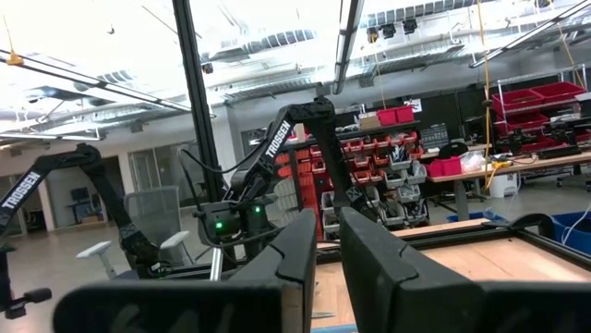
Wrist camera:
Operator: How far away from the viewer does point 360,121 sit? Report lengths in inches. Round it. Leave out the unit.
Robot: 88
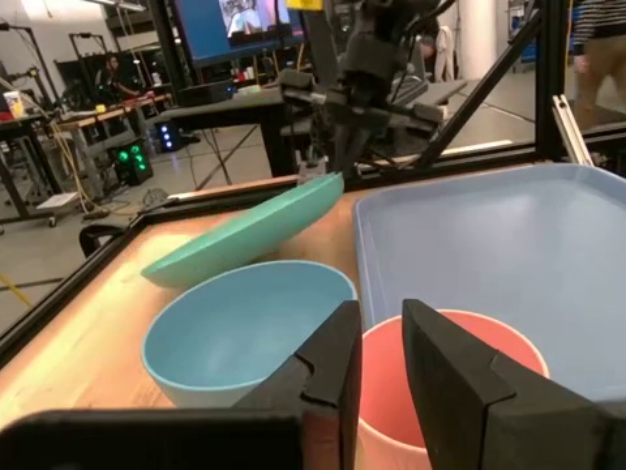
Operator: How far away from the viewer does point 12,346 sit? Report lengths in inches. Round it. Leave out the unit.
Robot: 18
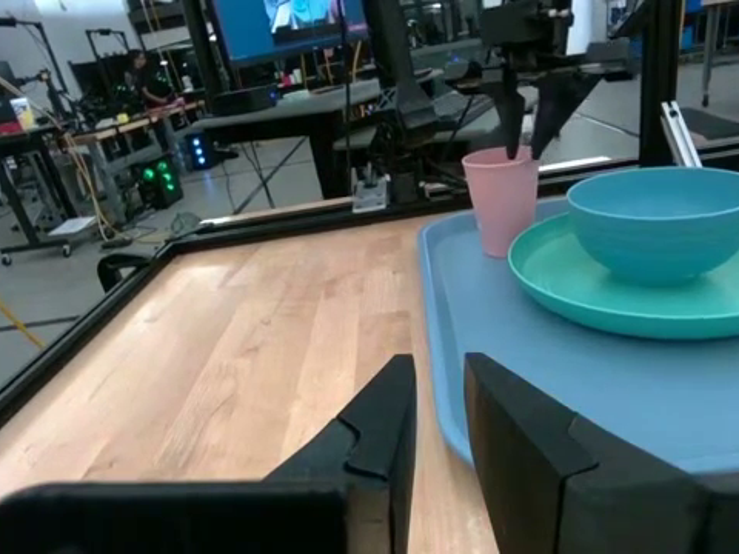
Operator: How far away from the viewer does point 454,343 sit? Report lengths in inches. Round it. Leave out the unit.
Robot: 16
